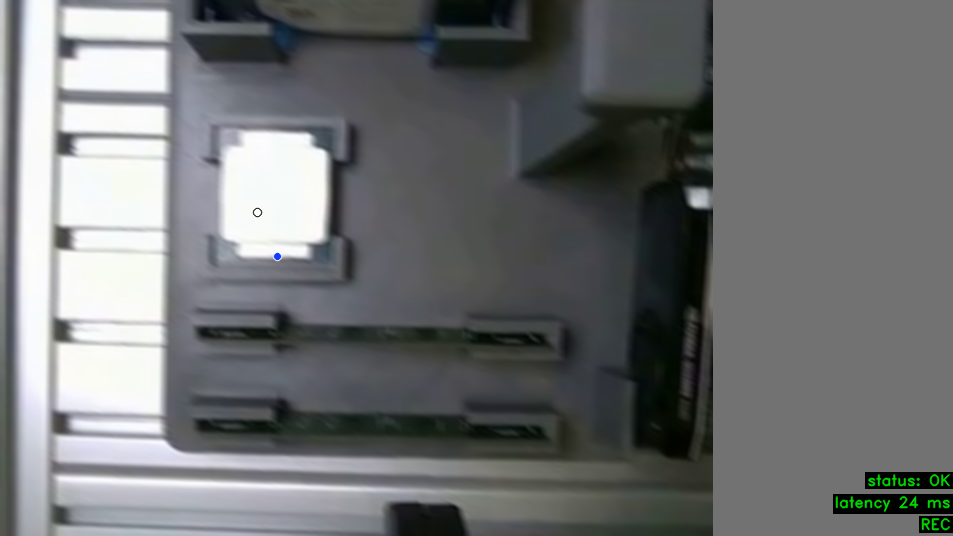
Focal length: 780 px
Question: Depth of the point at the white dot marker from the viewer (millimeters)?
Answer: 308

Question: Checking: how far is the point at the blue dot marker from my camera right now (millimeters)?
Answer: 310

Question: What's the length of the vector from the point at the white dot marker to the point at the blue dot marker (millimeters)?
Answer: 19

